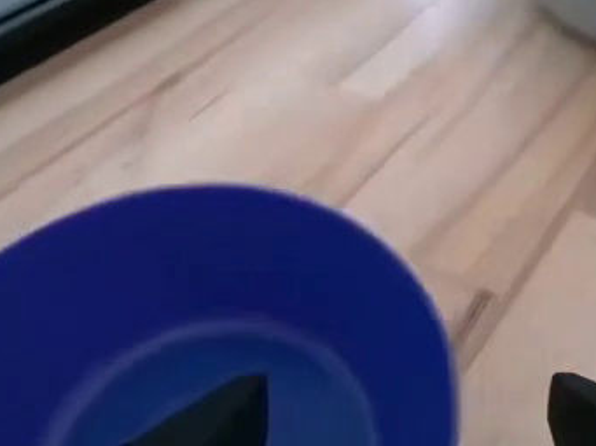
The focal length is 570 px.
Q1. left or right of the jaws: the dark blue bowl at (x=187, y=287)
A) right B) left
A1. B) left

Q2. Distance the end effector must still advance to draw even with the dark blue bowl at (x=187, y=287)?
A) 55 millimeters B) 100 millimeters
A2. A) 55 millimeters

